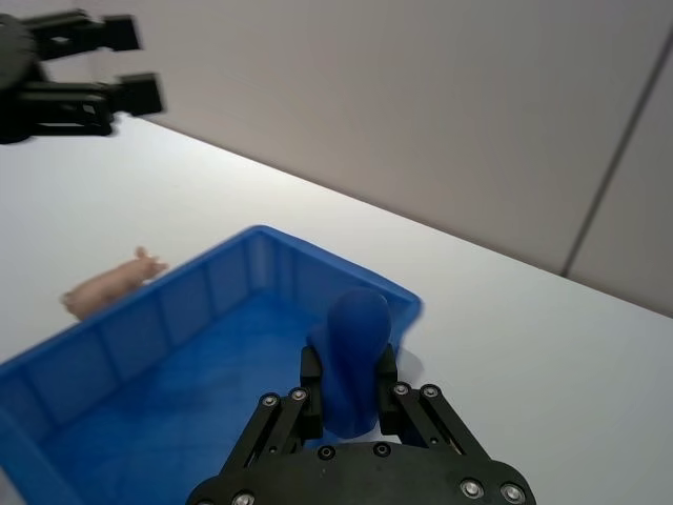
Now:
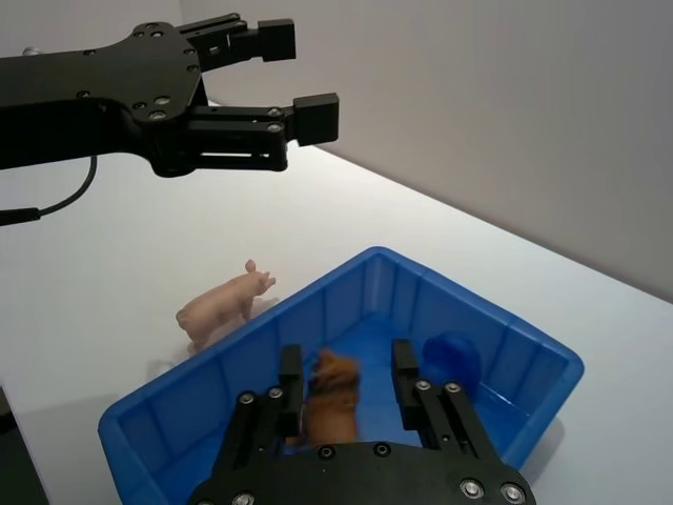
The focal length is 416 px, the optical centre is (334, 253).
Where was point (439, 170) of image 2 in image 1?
[331, 163]
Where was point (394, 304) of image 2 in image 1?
[279, 277]
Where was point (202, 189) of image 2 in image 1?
[102, 191]
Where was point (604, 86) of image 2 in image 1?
[450, 80]
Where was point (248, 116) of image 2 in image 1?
[75, 89]
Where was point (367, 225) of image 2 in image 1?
[264, 215]
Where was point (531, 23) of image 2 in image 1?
[389, 27]
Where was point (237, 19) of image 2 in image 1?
[81, 14]
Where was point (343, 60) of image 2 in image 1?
[236, 64]
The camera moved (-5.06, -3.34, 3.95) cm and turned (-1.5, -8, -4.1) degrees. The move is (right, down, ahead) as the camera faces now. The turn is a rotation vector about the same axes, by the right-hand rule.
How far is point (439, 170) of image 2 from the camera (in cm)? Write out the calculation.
Same point in image 1: (331, 163)
Lens distortion: small
Without the rotation = (331, 163) rotated by (1.5, 8, 4.1) degrees = (397, 153)
Parallax in x = 397 − 439 = -42 px
Pixels from centre = 397 − 334 = 63 px
Depth = (focal length × move right − pixels from centre × move ahead) / parallax = (416 × (-5.06) − 63 × 3.95) / (-42) = (-2104.96 − 248.85) / (-42) = -2353.81 / (-42) = 56.0 cm
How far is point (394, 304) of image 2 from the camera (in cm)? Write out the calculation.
Same point in image 1: (279, 277)
Lens distortion: small
Without the rotation = (279, 277) rotated by (1.5, 8, 4.1) degrees = (336, 264)
Parallax in x = 336 − 394 = -58 px
Pixels from centre = 336 − 334 = 2 px
Depth = (focal length × move right − pixels from centre × move ahead) / parallax = (416 × (-5.06) − 2 × 3.95) / (-58) = (-2104.96 − 7.9) / (-58) = -2112.86 / (-58) = 36.4 cm
